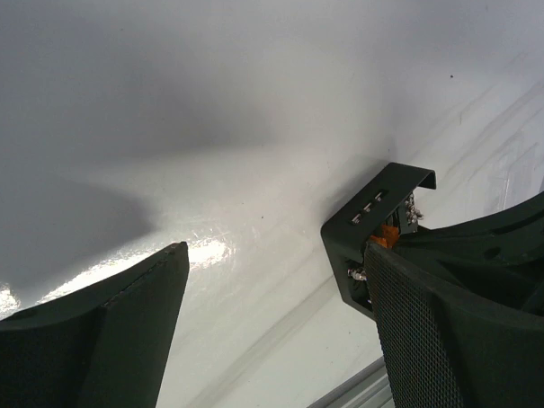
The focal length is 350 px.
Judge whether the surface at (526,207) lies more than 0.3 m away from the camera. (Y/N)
N
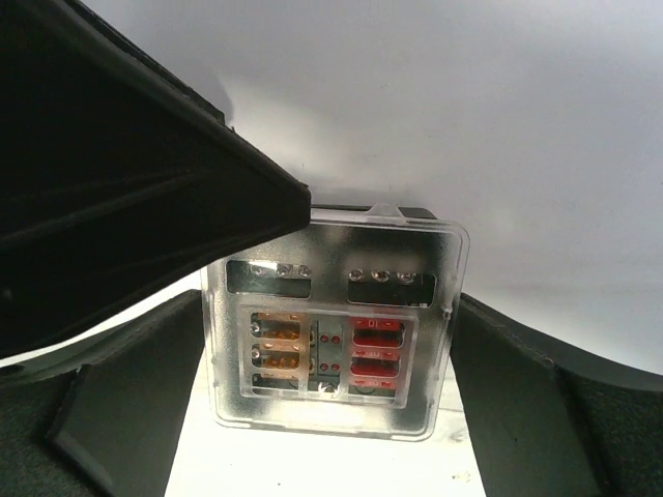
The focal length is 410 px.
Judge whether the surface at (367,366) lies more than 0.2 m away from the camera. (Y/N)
N
